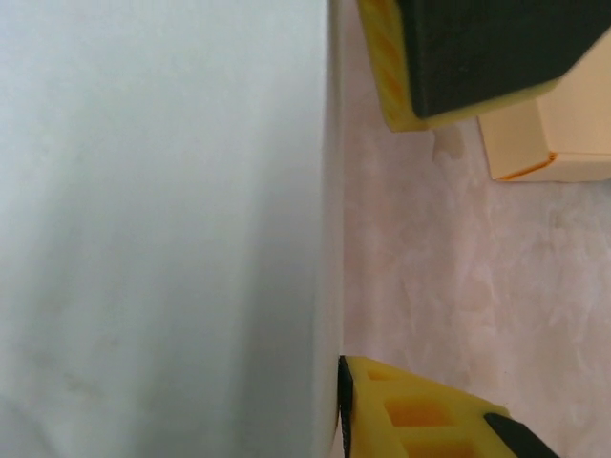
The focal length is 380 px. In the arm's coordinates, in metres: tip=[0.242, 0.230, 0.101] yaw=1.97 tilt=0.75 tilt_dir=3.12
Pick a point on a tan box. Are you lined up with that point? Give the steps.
Tan box: pixel (552, 137)
Where the gripper would land if lowered vertically: (237, 348)
Offset right in the image ≈ 0.168 m
Offset up in the image ≈ 0.115 m
Image right, in the arm's axes = (cos(yaw), sin(yaw)) = (cos(1.97), sin(1.97)) = (-0.389, 0.921)
Image up, in the arm's axes = (-sin(yaw), cos(yaw)) = (-0.921, -0.389)
Move = offset right × image right + offset up × image up = 0.168 × (-0.389, 0.921) + 0.115 × (-0.921, -0.389) = (-0.171, 0.110) m
New position = tip + move = (0.242, 0.230) + (-0.171, 0.110) = (0.071, 0.340) m
Length of the move = √((-0.171)² + 0.110²) = 0.203 m
Lined up (within 0.02 m)? 0.203 ≥ 0.02, so no
